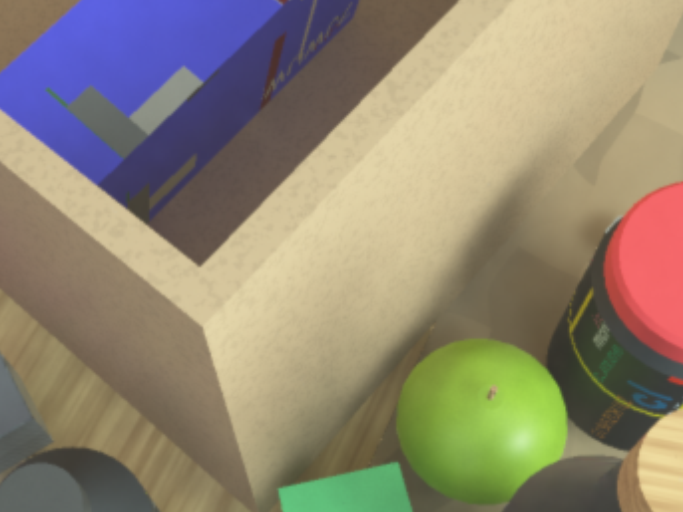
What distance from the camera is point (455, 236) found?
404 millimetres

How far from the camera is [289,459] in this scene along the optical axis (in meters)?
0.41

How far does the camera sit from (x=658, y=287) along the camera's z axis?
367 mm

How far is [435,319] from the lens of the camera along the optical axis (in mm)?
478

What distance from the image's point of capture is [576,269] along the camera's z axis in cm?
49.6

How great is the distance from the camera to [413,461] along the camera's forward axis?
0.42 m
